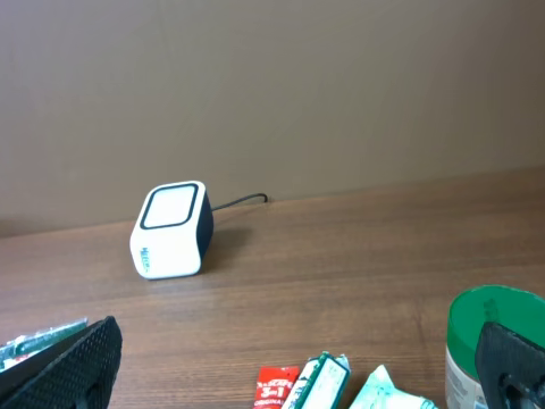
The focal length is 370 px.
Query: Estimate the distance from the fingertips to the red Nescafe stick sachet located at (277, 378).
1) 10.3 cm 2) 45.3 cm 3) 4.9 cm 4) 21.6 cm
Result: 4
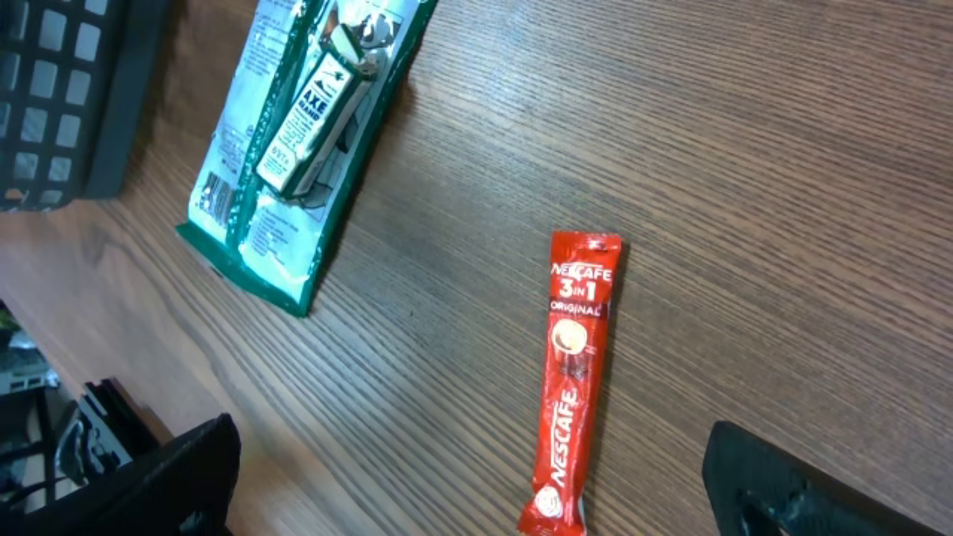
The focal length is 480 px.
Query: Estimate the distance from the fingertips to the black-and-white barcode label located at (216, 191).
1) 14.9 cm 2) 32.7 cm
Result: 2
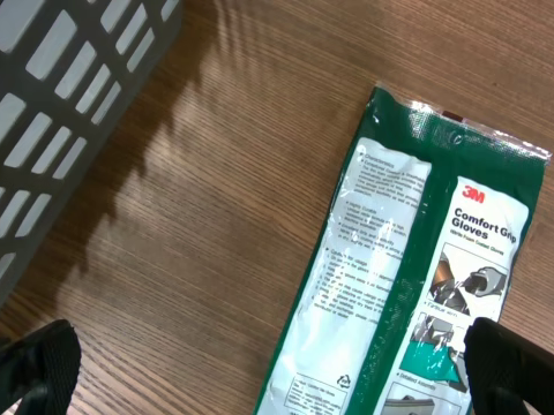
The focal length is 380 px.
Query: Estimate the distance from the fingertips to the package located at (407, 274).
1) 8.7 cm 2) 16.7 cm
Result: 2
